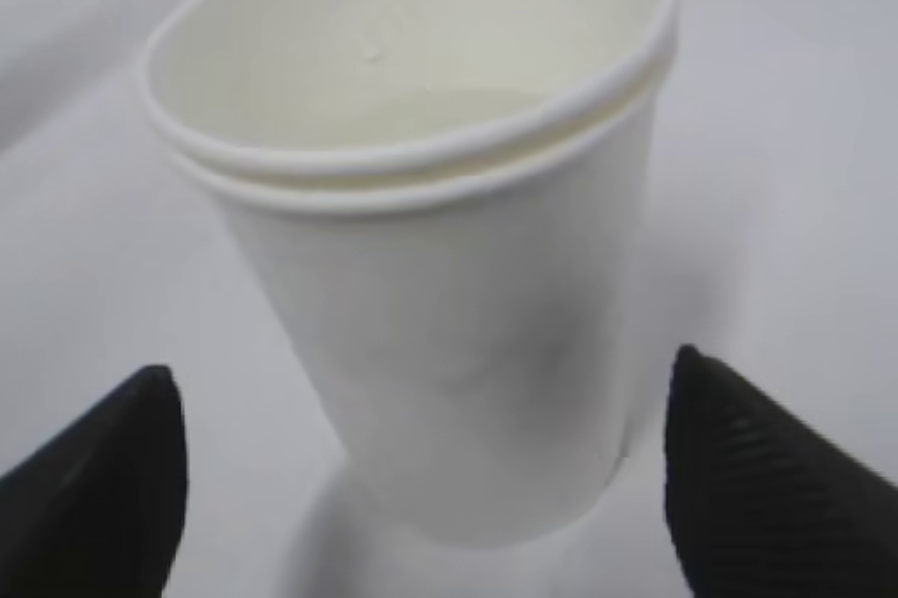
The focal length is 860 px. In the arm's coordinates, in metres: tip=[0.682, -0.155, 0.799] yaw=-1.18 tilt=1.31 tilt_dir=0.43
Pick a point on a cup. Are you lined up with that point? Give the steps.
Cup: pixel (429, 280)
Going straight down, the gripper lands at: (424, 409)
Error right in the picture ~ 0.004 m
Error up in the picture ~ 0.003 m
Picture right, in the arm's axes = (cos(yaw), sin(yaw)) = (cos(-1.18), sin(-1.18)) = (0.381, -0.925)
Picture up, in the arm's axes = (-sin(yaw), cos(yaw)) = (0.925, 0.381)
Move = error right * picture right + error up * picture up = 0.004 * (0.381, -0.925) + 0.003 * (0.925, 0.381) = (0.004, -0.003) m
New position = tip + move = (0.682, -0.155) + (0.004, -0.003) = (0.686, -0.158) m
Distance to move = sqrt(0.004**2 + (-0.003)**2) = 0.005 m
Lined up (within 0.02 m)? 0.005 < 0.02, so yes
